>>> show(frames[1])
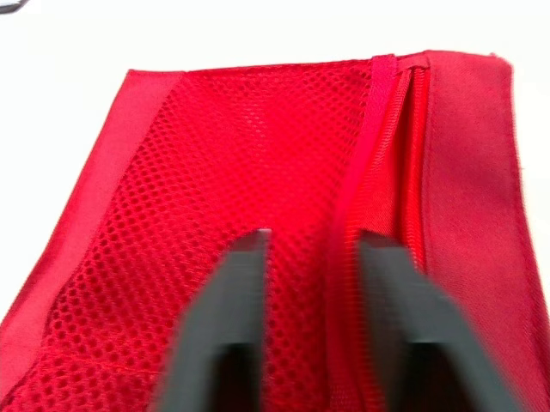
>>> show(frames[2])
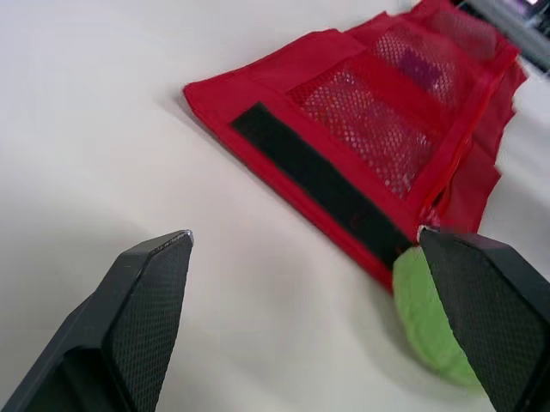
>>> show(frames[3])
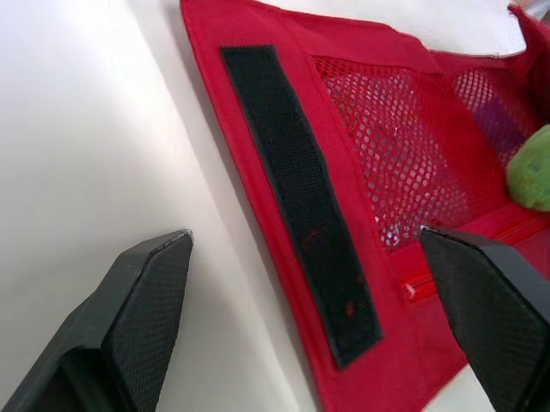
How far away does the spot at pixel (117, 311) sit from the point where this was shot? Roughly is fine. 6 cm
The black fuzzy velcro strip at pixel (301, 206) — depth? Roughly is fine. 11 cm
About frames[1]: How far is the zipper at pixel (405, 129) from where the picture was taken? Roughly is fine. 12 cm
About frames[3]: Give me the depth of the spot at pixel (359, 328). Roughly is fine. 10 cm
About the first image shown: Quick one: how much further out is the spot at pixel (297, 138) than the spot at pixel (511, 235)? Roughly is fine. 3 cm
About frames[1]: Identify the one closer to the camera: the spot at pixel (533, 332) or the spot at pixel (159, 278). The spot at pixel (533, 332)
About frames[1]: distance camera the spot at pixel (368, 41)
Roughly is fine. 18 cm
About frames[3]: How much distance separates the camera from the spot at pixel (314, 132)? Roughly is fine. 12 cm
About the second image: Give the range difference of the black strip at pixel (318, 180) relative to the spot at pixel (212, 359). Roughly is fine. 7 cm
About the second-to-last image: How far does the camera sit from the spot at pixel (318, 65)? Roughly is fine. 22 cm
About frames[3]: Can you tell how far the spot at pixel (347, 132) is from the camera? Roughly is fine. 13 cm
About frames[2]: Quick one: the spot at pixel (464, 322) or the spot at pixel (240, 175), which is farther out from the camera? The spot at pixel (240, 175)
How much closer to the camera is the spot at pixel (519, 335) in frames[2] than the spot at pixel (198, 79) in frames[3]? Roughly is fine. 6 cm
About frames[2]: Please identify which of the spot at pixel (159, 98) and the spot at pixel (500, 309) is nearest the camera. The spot at pixel (500, 309)
